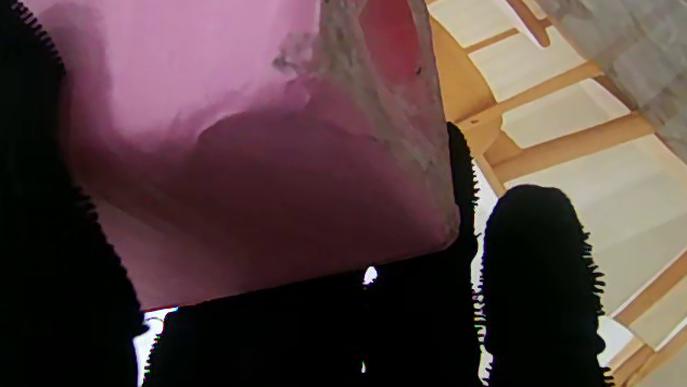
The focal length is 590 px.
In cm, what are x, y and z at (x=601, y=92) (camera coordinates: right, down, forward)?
(18.4, -7.2, 45.3)

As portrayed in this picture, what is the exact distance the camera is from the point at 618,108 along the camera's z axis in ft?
1.466

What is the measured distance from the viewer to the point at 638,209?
0.411m

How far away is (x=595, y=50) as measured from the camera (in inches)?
17.52

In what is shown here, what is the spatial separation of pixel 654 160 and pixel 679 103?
0.199 ft

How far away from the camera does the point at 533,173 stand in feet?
1.399

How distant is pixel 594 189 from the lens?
41.9cm

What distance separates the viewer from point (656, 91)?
1.285ft

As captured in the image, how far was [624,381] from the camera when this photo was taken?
0.362m

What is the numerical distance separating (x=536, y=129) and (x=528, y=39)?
82 millimetres

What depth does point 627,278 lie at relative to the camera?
391mm

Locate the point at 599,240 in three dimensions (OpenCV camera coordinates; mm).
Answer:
(165, 31, 403)

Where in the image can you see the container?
[215,75]
